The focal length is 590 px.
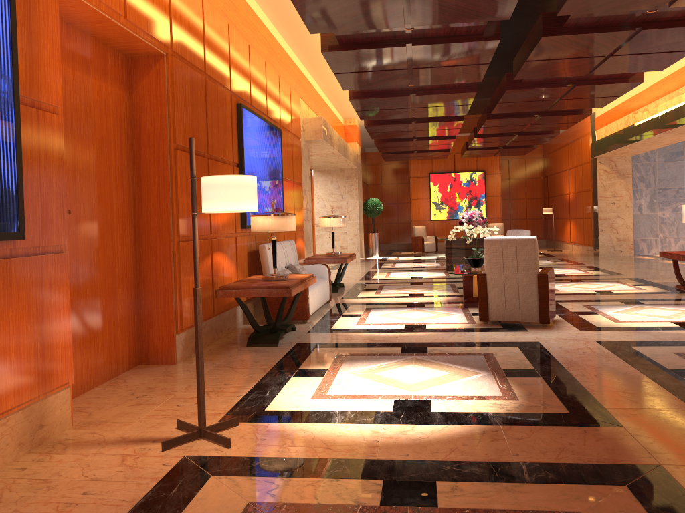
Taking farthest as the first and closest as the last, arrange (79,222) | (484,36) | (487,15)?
(484,36)
(487,15)
(79,222)

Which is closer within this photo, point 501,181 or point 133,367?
point 133,367

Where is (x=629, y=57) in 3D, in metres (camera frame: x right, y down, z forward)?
(3.88, -2.38, 8.01)

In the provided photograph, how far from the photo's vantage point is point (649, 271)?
11.8 m

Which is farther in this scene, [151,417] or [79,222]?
[79,222]

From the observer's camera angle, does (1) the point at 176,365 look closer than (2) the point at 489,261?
Yes

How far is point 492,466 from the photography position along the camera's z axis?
9.10 ft

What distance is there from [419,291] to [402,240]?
1431cm

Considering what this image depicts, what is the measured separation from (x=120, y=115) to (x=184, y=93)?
65cm

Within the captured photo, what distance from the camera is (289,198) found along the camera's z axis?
952 centimetres

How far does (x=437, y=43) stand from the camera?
23.5 feet

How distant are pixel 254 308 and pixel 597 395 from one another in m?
4.58

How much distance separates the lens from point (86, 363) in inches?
169

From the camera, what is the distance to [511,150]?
18782 millimetres

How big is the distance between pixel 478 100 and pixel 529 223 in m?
9.56

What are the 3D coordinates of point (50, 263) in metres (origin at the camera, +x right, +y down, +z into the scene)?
(-1.63, 0.17, 3.31)

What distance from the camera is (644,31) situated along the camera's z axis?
691cm

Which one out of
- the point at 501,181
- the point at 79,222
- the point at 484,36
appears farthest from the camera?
the point at 501,181

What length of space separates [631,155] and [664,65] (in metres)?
8.33

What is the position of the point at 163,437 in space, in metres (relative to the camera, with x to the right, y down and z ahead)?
(-1.00, 1.14, 3.31)

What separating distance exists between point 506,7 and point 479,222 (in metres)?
7.73

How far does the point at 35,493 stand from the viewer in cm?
264

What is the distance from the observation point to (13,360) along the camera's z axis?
2981 millimetres
